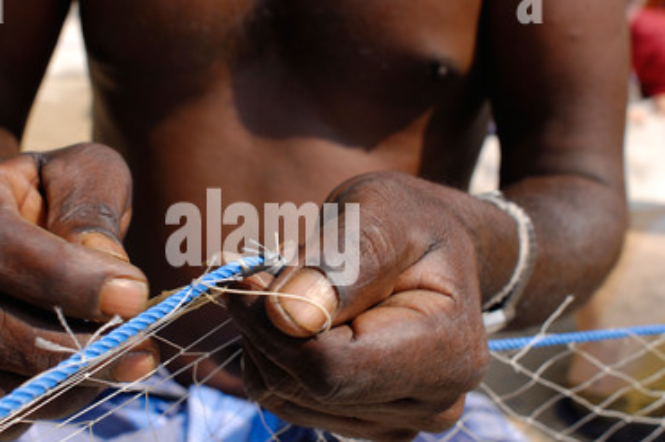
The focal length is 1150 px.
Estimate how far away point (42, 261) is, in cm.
32.1
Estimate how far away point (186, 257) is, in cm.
45.6
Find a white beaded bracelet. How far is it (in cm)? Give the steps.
Position in the image: (522, 270)
Edges: (500, 329), (518, 205)
Span in the image = sqrt((518 - 500)^2 + (329 - 205)^2) = 125 px
True span ≈ 4.6 cm
Distance from the camera = focal length * true span / span in the image = 1150 * 4.6 / 125 = 42.3 cm
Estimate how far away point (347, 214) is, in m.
0.326
